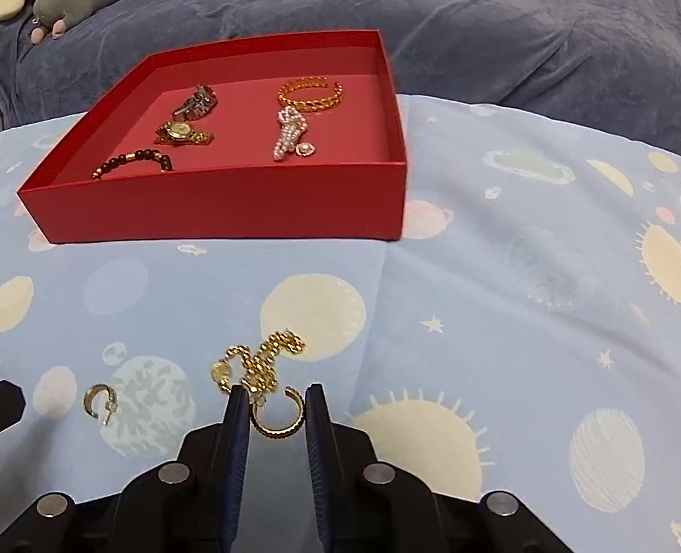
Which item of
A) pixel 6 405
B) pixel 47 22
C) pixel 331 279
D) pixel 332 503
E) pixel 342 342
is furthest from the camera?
pixel 47 22

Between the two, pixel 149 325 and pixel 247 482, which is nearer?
pixel 247 482

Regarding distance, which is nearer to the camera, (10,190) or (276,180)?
(276,180)

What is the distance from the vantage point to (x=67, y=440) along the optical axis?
0.14m

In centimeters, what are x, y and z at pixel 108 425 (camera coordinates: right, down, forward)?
(-10.2, 6.8, 15.2)

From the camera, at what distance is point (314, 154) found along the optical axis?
0.28 meters

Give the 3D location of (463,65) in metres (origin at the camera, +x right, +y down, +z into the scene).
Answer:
(0.242, -0.389, 0.659)

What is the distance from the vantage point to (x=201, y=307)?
0.19 meters

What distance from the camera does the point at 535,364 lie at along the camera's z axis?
0.17 metres

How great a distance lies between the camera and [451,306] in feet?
0.63

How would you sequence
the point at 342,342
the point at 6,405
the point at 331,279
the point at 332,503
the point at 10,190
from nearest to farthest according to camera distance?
the point at 332,503 → the point at 6,405 → the point at 342,342 → the point at 331,279 → the point at 10,190

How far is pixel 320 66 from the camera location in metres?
0.36

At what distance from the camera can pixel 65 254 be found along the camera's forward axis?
0.22 m

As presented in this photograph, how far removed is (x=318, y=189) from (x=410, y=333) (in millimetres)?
81

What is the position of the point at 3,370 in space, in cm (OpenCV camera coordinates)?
(-18.8, 5.3, 16.6)

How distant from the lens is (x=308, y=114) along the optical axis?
0.32 meters

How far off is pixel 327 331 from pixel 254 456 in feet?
0.22

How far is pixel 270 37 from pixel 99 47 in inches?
27.84

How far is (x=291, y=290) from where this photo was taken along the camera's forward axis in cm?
20.1

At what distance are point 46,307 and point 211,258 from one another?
109 millimetres

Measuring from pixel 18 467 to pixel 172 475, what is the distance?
0.467 feet

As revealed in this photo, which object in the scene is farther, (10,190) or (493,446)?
(10,190)

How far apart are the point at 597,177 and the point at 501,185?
3.76 inches
